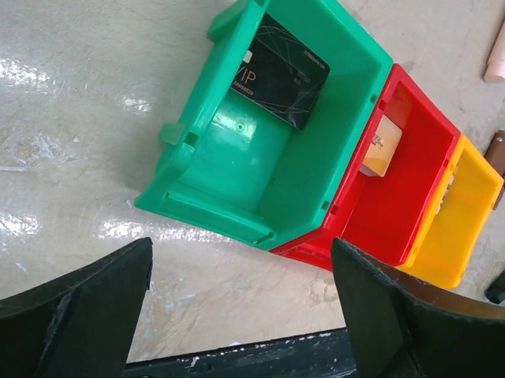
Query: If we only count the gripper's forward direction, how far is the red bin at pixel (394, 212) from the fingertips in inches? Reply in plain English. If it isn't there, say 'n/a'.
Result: 4.2 inches.
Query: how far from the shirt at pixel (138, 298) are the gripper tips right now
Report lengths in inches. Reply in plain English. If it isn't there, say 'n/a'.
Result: n/a
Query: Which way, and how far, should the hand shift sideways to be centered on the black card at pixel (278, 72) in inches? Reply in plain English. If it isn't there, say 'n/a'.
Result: I'd say 1.0 inches to the right.
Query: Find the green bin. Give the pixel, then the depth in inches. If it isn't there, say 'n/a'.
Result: (237, 150), 10.4 inches
